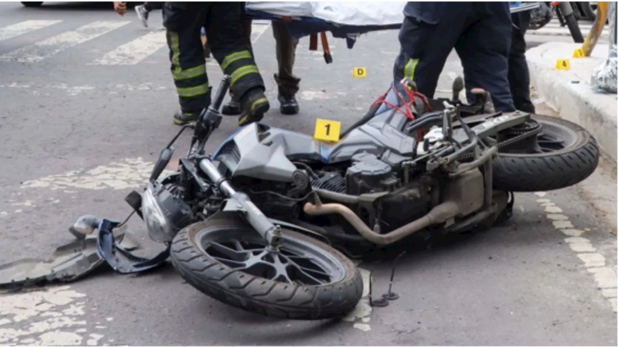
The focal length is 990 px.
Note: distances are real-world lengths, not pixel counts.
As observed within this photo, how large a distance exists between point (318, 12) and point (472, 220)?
2.29 m

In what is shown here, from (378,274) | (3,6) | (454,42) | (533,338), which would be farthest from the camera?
(3,6)

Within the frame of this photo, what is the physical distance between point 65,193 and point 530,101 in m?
3.13

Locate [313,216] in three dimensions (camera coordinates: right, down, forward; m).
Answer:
(0.02, 0.18, 4.13)

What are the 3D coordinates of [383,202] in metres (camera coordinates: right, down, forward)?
(0.31, 0.12, 4.05)

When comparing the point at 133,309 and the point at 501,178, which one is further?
the point at 501,178

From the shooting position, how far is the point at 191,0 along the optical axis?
254 inches

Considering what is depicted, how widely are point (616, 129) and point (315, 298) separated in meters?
3.20

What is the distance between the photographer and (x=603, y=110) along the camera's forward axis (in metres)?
6.28

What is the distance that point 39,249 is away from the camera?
439 centimetres

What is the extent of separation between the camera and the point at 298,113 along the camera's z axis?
24.9 ft

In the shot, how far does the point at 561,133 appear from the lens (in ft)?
16.7

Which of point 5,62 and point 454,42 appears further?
point 5,62

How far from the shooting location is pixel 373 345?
342cm

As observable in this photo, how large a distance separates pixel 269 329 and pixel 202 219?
0.75 meters

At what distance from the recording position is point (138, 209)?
434 centimetres

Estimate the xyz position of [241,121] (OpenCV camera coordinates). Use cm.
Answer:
(-44, -34, 650)

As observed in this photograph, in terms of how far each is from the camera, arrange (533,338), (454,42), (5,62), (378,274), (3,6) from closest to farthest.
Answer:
(533,338) < (378,274) < (454,42) < (5,62) < (3,6)

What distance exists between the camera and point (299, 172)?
158 inches

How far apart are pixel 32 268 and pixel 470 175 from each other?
188 cm

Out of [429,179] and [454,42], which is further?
[454,42]

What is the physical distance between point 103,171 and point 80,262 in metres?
1.78

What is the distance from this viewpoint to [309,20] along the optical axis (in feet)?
21.2
